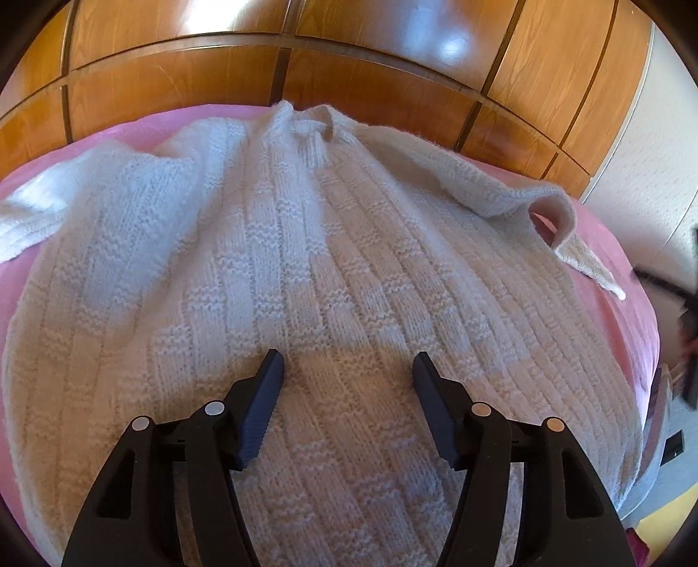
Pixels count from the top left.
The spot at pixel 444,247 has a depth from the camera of 0.173 meters.
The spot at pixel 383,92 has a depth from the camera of 0.358 meters.
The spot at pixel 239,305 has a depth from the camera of 0.116 meters.
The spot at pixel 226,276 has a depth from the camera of 0.120 meters.
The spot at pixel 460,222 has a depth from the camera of 0.214 meters.
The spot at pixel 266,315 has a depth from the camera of 0.119 meters.
